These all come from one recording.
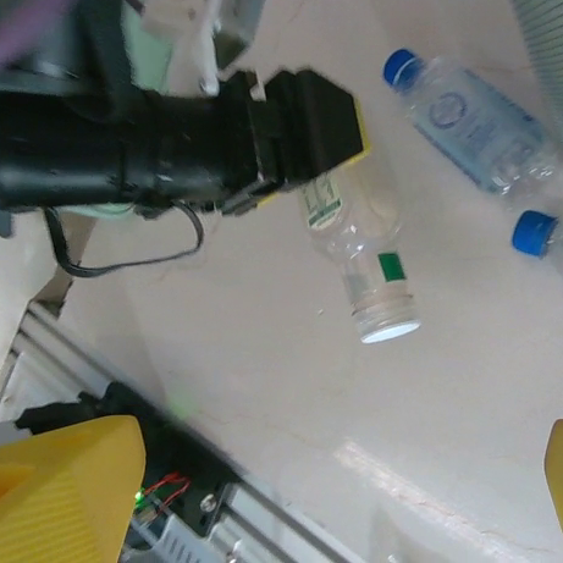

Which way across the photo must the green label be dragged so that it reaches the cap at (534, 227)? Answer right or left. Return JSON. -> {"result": "right"}
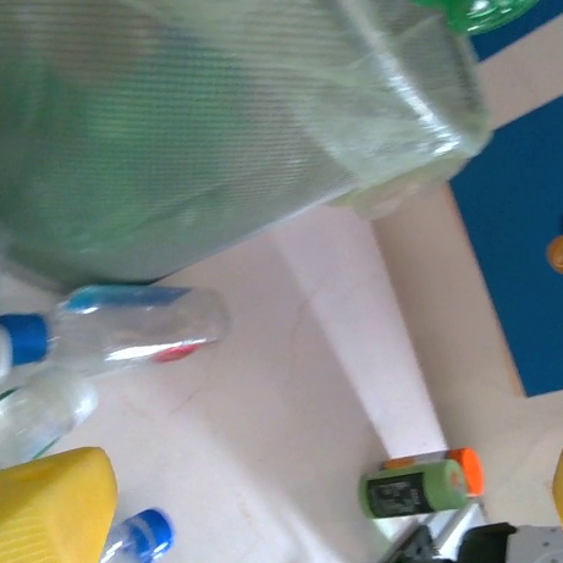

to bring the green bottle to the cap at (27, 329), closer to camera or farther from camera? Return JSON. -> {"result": "closer"}
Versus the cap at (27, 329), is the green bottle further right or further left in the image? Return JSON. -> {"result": "right"}
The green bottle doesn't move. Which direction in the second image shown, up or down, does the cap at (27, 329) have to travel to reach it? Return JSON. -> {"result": "down"}
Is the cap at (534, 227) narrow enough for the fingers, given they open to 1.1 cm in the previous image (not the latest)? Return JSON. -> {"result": false}
